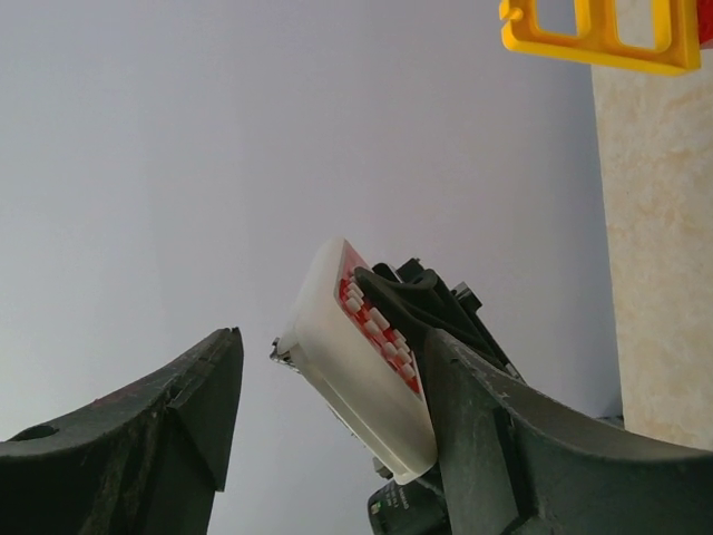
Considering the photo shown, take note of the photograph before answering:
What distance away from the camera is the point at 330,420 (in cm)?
65.8

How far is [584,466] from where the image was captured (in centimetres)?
5.2

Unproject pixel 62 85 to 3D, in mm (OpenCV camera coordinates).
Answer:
(-391, -242, 625)

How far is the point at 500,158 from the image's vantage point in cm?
66.4

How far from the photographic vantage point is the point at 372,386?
12.1cm

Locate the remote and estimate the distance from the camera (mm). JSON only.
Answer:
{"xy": [360, 357], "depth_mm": 124}

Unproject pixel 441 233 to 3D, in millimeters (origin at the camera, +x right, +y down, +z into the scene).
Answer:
(116, -46, 662)

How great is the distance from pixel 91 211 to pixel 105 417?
643mm

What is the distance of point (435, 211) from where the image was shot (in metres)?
0.660

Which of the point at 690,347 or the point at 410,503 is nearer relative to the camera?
the point at 410,503

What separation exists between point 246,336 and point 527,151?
459 millimetres

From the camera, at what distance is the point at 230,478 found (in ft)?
2.137

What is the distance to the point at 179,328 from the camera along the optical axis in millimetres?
642

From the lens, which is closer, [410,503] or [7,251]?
[410,503]

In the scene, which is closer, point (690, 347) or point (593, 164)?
point (690, 347)

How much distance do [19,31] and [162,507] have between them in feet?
2.520

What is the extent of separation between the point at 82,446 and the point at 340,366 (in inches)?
2.60

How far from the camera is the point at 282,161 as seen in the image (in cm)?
64.6
